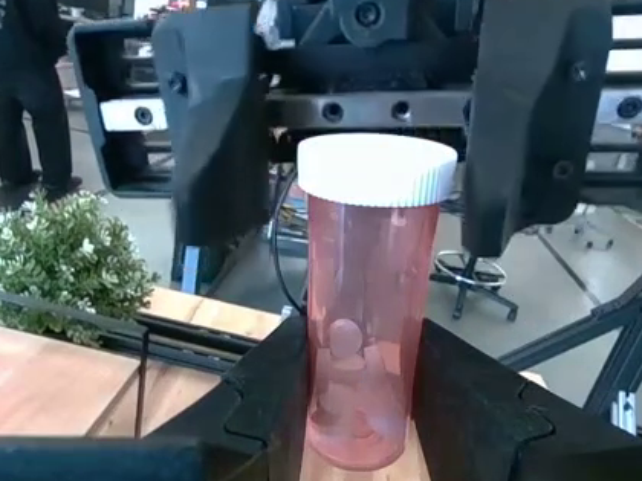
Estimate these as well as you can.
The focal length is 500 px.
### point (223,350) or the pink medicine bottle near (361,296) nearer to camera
pink medicine bottle near (361,296)

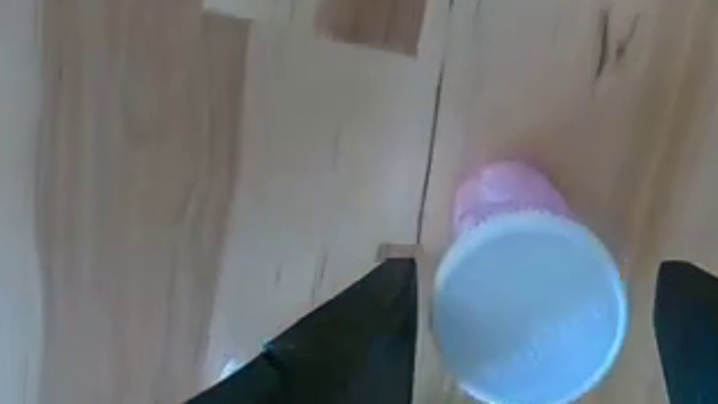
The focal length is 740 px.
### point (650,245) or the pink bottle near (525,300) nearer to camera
pink bottle near (525,300)

